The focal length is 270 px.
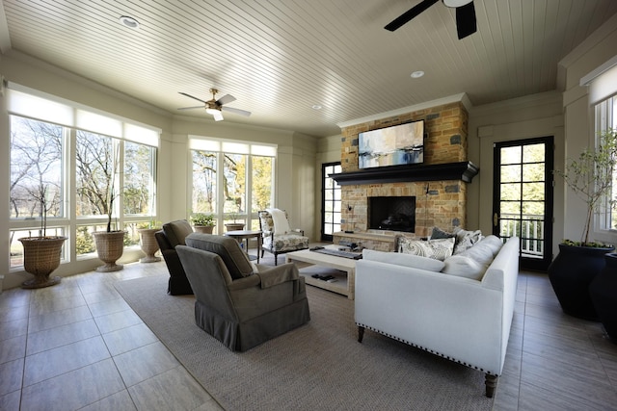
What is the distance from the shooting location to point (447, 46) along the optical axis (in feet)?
10.4

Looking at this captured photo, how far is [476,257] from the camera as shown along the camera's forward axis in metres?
2.01

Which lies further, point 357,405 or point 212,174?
point 212,174

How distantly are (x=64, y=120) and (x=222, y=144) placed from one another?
2.84 meters

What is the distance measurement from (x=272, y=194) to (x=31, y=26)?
495 centimetres

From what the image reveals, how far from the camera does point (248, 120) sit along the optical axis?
623 centimetres

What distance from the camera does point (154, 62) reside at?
11.7 feet

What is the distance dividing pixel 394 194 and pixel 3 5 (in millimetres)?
5696

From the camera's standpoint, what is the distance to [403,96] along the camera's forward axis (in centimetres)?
466

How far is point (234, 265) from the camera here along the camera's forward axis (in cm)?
213

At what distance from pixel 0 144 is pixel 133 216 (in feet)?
6.79

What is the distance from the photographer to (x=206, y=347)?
2.16m

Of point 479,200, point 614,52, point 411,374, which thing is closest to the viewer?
point 411,374

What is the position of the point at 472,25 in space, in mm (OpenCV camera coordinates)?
(1393, -1528, 2262)

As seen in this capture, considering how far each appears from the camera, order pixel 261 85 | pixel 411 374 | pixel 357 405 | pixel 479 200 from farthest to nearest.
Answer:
1. pixel 479 200
2. pixel 261 85
3. pixel 411 374
4. pixel 357 405

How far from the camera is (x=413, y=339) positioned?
6.25 ft

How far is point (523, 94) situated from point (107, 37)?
6.12m

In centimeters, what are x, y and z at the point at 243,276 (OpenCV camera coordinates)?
(-53, 58, 216)

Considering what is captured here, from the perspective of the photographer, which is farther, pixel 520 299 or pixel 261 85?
pixel 261 85

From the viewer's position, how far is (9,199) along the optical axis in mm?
3512

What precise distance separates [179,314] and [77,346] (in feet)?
2.71

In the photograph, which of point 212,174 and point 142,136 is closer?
point 142,136

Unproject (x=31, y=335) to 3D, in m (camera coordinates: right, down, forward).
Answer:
(-2.40, 1.13, 2.31)
